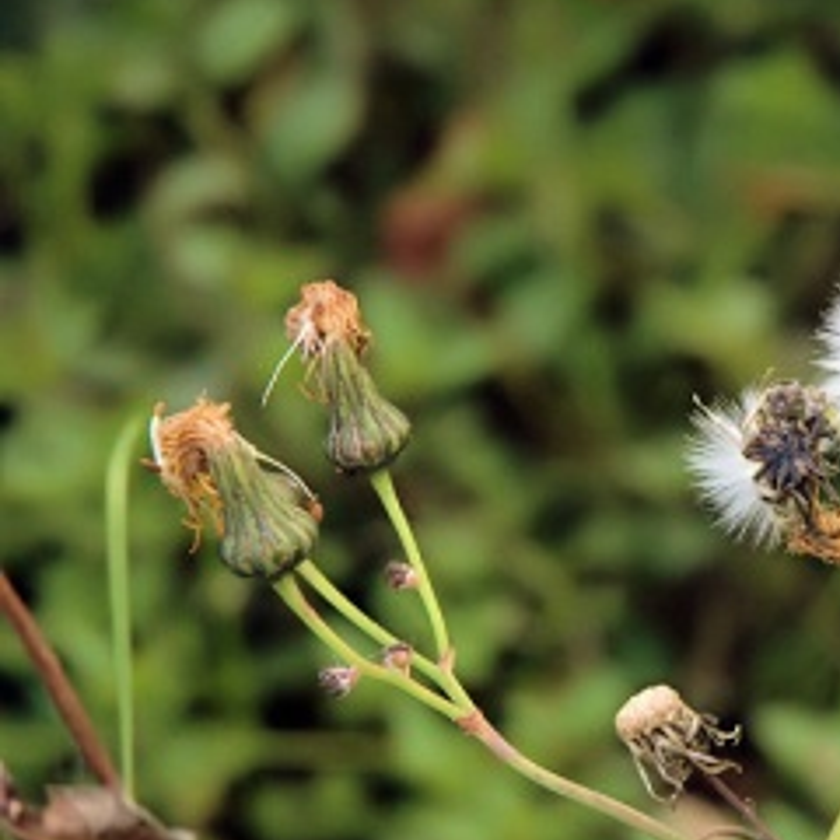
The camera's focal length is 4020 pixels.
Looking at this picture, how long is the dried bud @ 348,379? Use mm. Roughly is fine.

It comes to about 18 mm.

